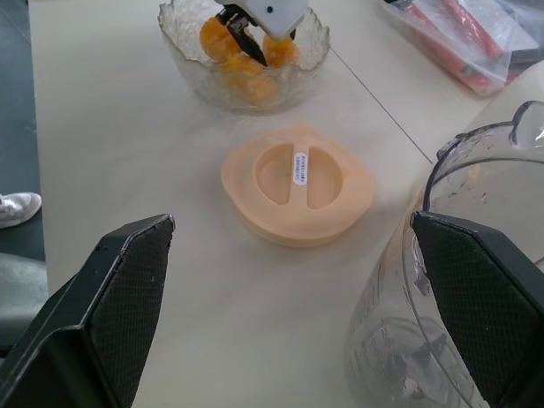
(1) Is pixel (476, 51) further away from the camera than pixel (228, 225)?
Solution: yes
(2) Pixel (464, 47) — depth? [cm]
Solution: 46.3
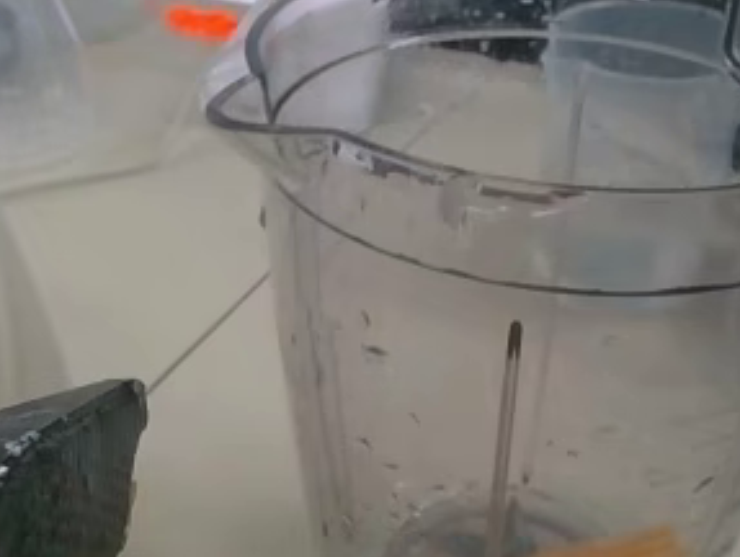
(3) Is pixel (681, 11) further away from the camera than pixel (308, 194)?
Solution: yes
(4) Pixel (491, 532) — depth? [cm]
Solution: 20.5
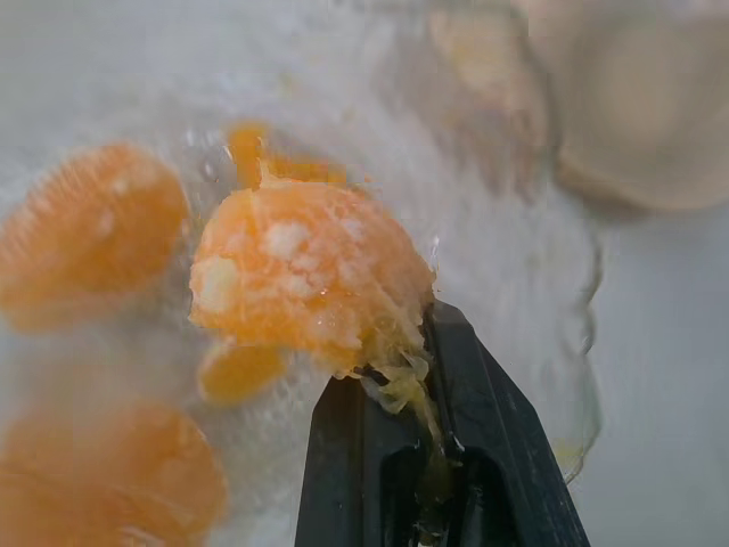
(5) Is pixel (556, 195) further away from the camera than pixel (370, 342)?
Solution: yes
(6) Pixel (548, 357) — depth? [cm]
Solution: 16.2
